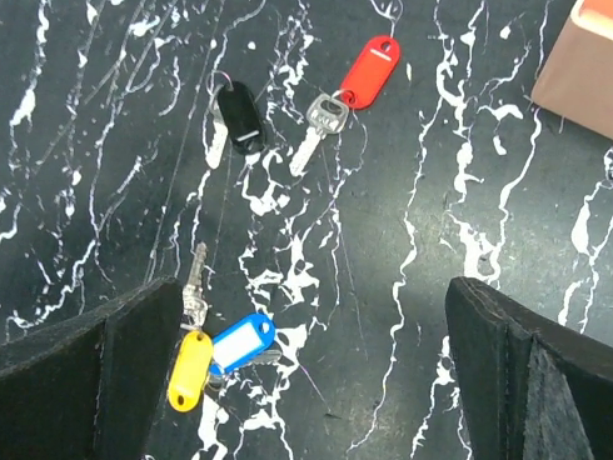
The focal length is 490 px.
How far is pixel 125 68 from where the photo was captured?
338 mm

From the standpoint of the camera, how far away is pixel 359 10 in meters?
0.301

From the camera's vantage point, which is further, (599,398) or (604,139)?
(604,139)

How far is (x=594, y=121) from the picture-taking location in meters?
0.248

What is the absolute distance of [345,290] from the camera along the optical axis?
0.932ft

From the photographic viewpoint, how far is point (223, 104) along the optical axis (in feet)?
1.017

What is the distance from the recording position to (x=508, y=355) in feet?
0.313

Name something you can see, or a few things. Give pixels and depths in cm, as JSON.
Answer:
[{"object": "red key", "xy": [368, 69], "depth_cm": 29.1}, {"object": "black key", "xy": [239, 119], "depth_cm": 30.7}, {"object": "blue key", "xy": [243, 341], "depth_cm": 29.2}, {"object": "yellow key", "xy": [190, 371], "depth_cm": 29.6}]

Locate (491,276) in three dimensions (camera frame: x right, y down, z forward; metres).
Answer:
(0.102, 0.026, 0.264)

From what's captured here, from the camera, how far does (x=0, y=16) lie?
14.53 inches

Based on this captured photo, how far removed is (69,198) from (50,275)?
0.173 feet

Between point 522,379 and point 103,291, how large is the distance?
0.290 meters

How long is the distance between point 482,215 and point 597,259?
0.211 ft

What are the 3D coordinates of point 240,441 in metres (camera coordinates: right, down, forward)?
(-0.038, 0.124, 0.290)

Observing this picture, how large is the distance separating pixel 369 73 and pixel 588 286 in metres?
0.172

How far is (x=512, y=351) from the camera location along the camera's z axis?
0.306ft

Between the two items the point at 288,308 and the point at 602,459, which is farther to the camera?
the point at 288,308

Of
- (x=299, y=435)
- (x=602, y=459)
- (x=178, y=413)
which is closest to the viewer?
(x=602, y=459)
